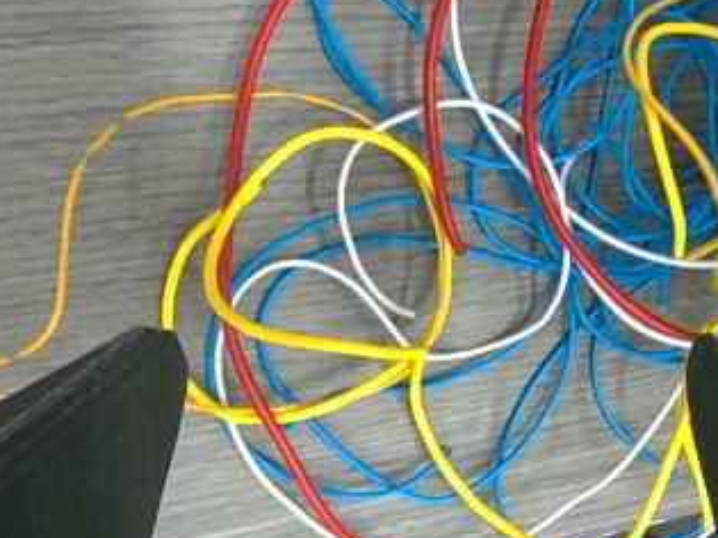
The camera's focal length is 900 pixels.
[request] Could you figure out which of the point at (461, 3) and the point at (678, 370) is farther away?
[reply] the point at (678, 370)
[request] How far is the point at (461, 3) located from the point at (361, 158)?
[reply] approximately 5 cm
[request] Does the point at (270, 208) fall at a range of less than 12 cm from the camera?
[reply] no
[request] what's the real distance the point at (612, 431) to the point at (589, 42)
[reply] approximately 12 cm
